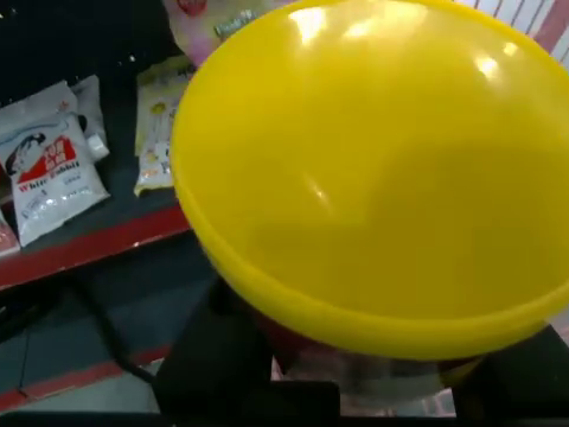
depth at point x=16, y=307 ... 1011 millimeters
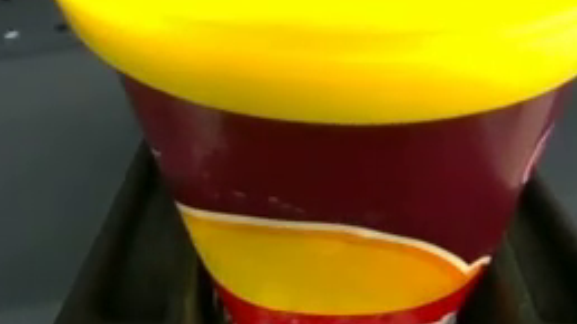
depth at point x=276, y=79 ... 54 millimeters
